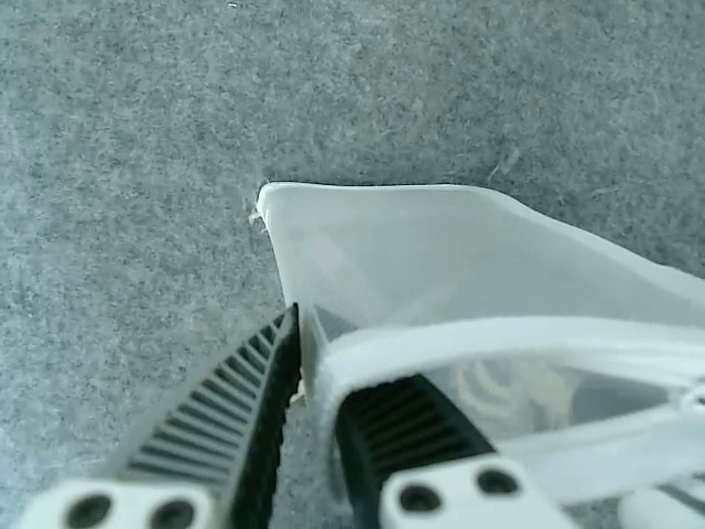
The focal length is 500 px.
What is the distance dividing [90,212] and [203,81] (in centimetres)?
9.3

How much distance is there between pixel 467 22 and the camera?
11.53 inches

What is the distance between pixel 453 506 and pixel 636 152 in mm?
303

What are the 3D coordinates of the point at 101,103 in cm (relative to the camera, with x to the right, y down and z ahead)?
(-13.3, -8.8, 26.6)

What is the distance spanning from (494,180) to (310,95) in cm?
11.7

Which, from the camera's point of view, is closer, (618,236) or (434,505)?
(434,505)

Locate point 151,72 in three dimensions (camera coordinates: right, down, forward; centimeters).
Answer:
(-10.8, -10.6, 27.0)

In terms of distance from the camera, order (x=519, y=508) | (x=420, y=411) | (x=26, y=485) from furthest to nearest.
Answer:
(x=26, y=485) → (x=420, y=411) → (x=519, y=508)

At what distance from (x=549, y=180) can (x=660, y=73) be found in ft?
0.326

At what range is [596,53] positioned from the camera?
0.990 feet

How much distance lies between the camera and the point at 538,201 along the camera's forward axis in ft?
0.976

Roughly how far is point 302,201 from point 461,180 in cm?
9.4

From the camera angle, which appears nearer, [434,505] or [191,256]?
[434,505]

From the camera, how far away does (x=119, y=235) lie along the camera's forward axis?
26.8 cm

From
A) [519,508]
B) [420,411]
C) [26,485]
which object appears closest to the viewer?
[519,508]

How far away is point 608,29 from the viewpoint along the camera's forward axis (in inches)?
11.93

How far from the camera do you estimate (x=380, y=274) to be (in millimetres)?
266

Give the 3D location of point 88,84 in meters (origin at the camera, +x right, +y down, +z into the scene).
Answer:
(-0.140, -0.098, 0.266)

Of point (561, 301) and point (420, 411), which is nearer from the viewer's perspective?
point (420, 411)

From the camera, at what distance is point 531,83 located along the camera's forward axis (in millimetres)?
297

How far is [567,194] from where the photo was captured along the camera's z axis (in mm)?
300

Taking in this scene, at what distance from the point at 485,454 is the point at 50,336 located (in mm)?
257

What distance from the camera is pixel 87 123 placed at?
266 mm
